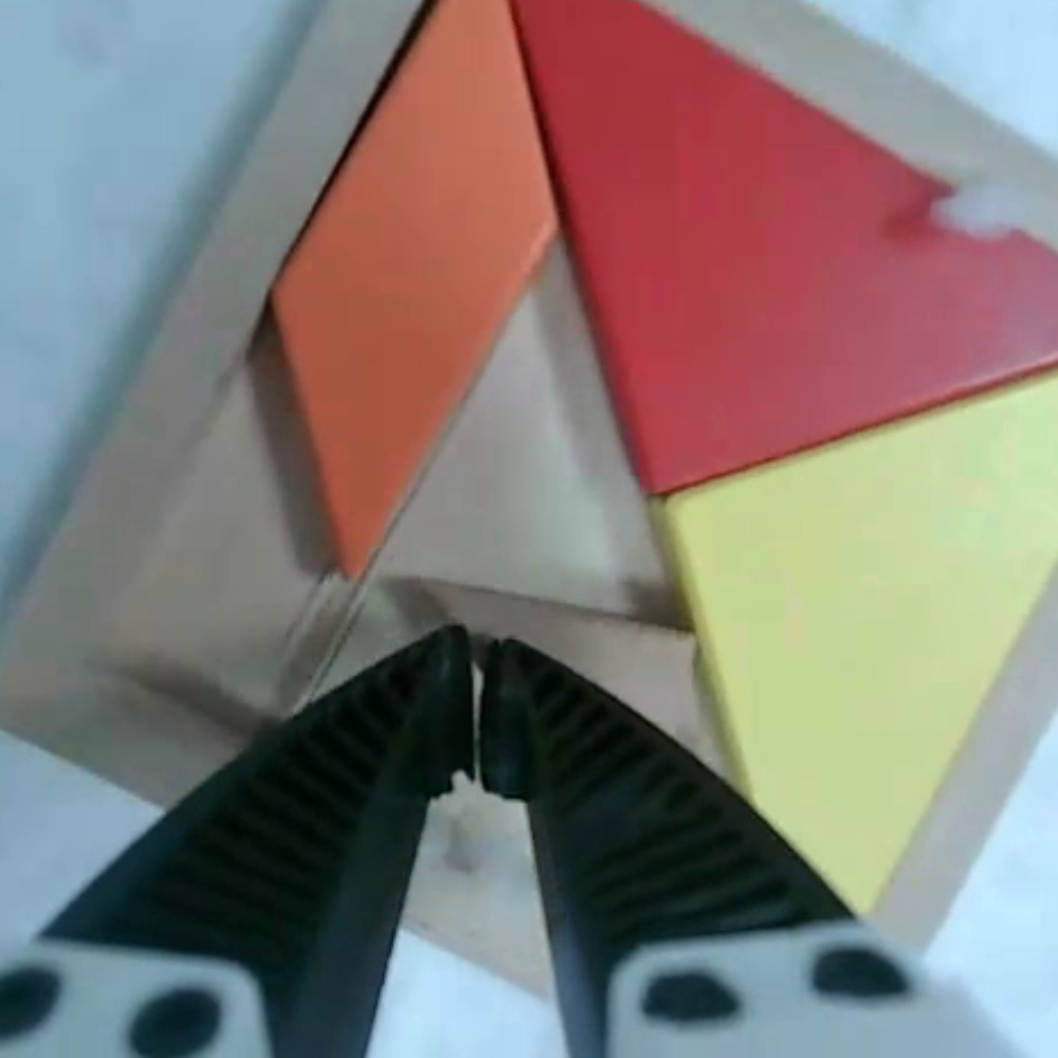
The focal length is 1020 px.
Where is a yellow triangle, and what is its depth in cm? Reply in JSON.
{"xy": [865, 574], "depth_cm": 12.5}
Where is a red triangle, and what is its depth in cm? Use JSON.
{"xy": [779, 296], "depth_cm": 12.0}
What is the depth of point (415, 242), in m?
0.12
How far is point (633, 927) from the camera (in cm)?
8.2
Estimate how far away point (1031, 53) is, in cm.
12.7
